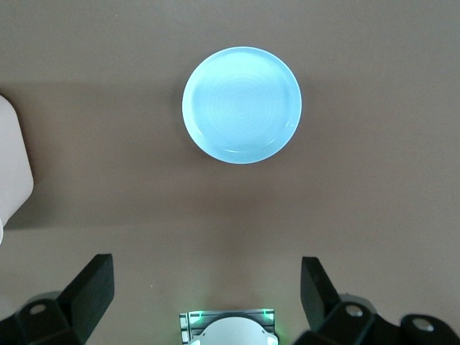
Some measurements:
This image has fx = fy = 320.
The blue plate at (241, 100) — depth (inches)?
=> 19.9
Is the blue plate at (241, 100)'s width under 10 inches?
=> yes
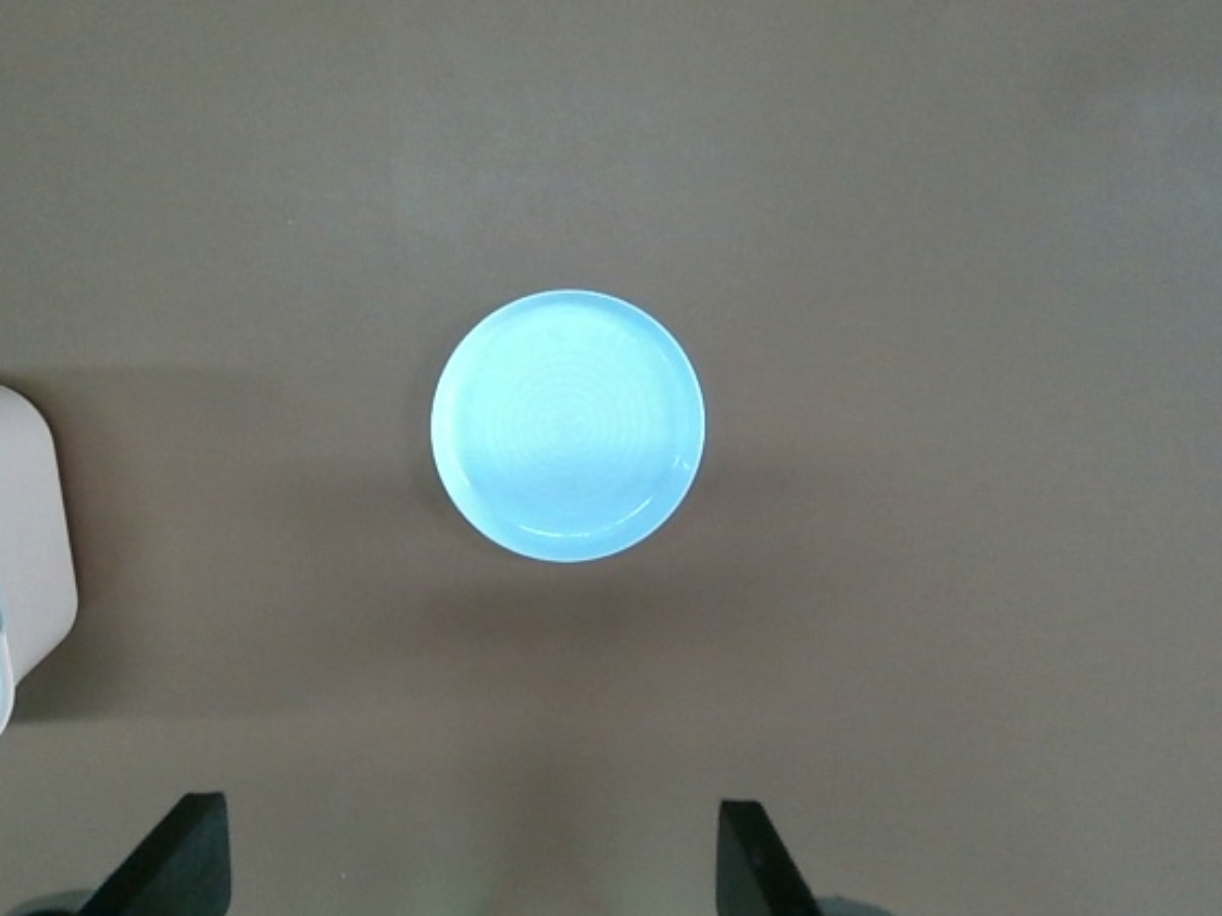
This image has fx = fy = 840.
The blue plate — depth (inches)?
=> 22.6
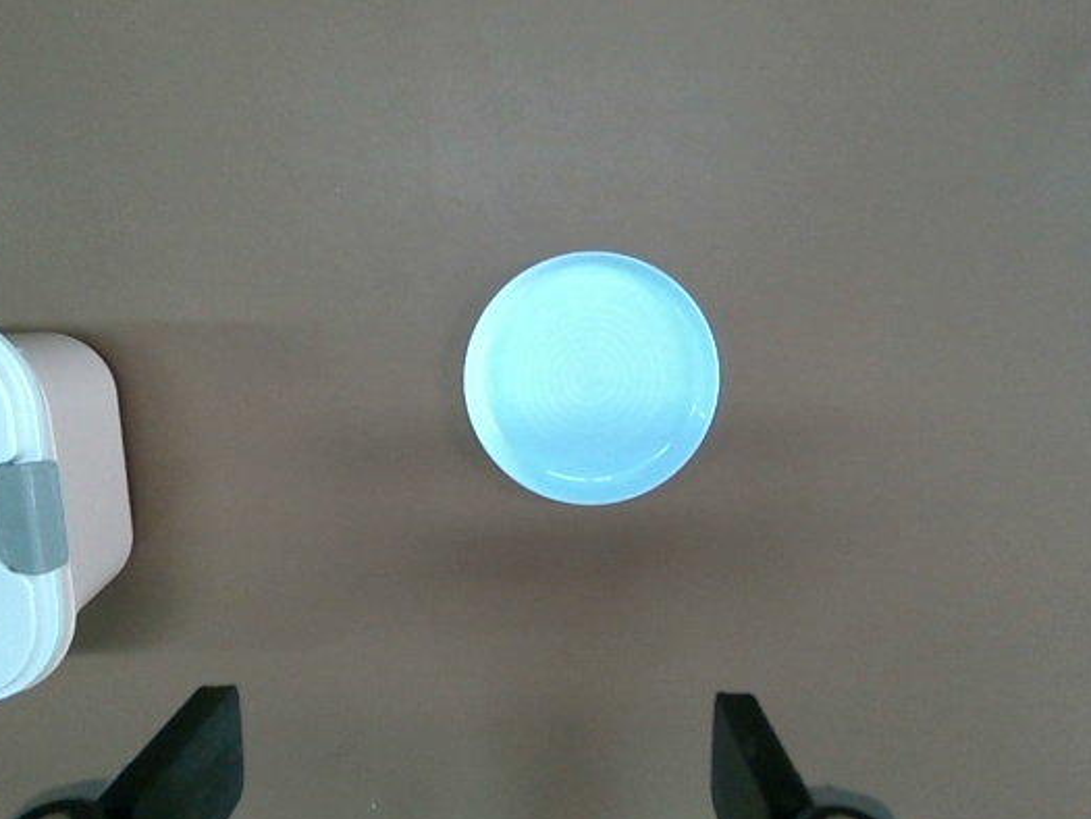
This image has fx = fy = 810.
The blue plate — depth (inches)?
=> 23.4
